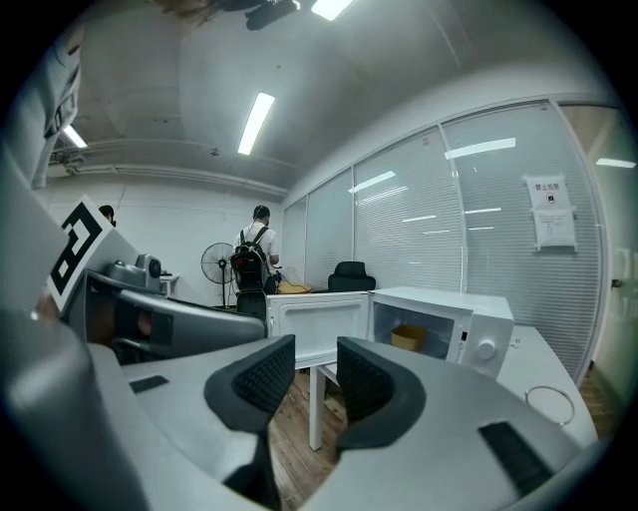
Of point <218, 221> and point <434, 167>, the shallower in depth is point <434, 167>.
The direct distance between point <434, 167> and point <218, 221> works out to 3.48m.
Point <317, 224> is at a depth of 2.24m.
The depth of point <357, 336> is 0.50m.
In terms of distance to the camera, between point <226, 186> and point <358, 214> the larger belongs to point <226, 186>.
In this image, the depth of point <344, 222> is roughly 1.77m.
